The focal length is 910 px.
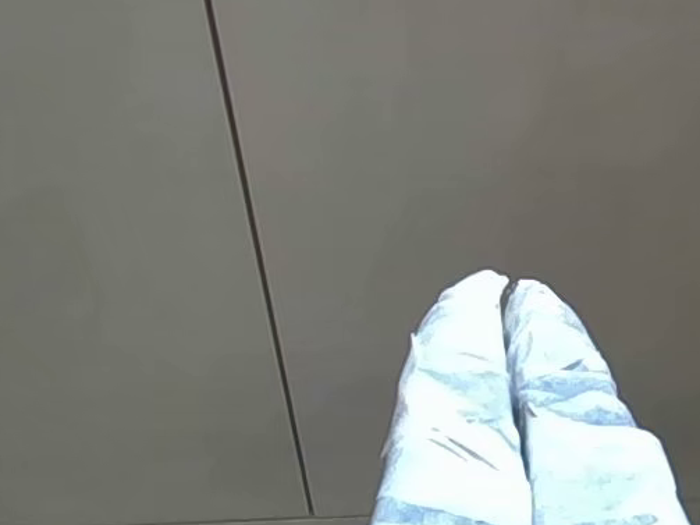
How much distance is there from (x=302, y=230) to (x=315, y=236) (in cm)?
1.2

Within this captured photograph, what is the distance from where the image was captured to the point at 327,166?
739mm

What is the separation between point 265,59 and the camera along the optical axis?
0.677 meters

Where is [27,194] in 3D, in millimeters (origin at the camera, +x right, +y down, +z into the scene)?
(-251, -51, 754)

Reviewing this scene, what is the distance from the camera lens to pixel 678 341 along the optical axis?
2.873 feet

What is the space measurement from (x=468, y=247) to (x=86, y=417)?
1.424ft

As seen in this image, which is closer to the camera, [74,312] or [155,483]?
[74,312]

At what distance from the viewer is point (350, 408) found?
94.8 cm

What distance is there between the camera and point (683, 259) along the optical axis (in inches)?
31.64

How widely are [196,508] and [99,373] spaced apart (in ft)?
0.837

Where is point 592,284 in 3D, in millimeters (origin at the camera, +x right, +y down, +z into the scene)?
(219, 20, 822)

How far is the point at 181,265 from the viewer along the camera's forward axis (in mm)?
811

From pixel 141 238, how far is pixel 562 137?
0.353 meters

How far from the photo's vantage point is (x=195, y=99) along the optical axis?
69.9 cm

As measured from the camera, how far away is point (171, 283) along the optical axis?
824 millimetres

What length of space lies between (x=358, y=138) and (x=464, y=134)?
3.20 inches

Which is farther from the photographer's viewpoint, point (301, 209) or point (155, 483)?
point (155, 483)

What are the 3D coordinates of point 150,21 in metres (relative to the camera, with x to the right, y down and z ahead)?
(-0.133, -0.161, 0.656)

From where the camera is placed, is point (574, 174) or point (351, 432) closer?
point (574, 174)

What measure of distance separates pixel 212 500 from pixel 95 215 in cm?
43.0

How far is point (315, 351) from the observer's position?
889mm
